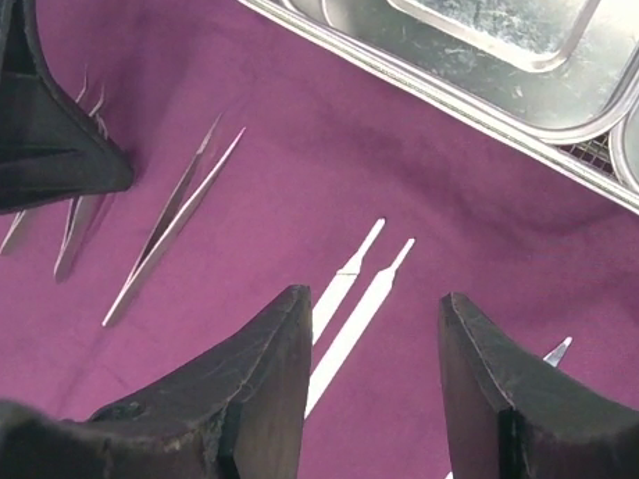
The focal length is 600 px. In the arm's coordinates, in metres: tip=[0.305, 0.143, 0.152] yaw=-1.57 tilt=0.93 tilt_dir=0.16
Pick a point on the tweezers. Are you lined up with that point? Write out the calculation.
Tweezers: at (177, 214)
Spot straight below the gripper: (440, 282)
Gap right in the image ~ -0.138 m
Gap up in the image ~ 0.034 m
Image right, in the arm's axes = (cos(yaw), sin(yaw)) = (cos(-1.57), sin(-1.57)) = (0.001, -1.000)
Image up, in the arm's axes = (-sin(yaw), cos(yaw)) = (1.000, 0.001)
Move = gap right * image right + gap up * image up = -0.138 * (0.001, -1.000) + 0.034 * (1.000, 0.001) = (0.034, 0.138) m
Goal = tip + move = (0.305, 0.143) + (0.034, 0.138) = (0.339, 0.281) m
Distance to move = sqrt(0.034**2 + 0.138**2) = 0.142 m
Lined up (within 0.02 m)? 0.142 >= 0.02, so no
